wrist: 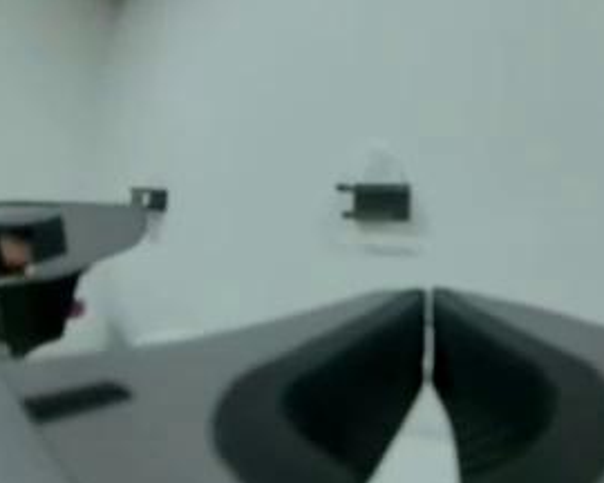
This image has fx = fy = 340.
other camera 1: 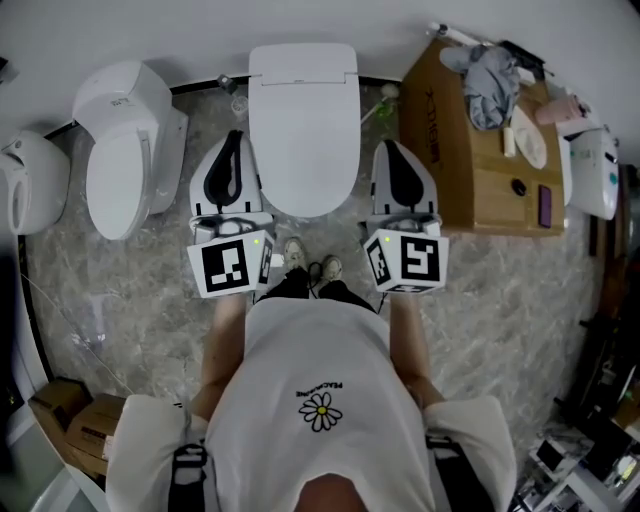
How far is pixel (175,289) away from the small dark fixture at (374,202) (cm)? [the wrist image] About 103.3 cm
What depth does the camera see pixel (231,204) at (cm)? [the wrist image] About 127.9 cm
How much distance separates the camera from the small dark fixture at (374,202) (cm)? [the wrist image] About 89.3 cm
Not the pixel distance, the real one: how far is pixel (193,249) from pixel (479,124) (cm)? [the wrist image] About 117.8 cm
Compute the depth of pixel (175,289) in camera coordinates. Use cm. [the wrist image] About 155.7 cm
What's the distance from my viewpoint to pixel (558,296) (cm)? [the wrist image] About 62.7 cm
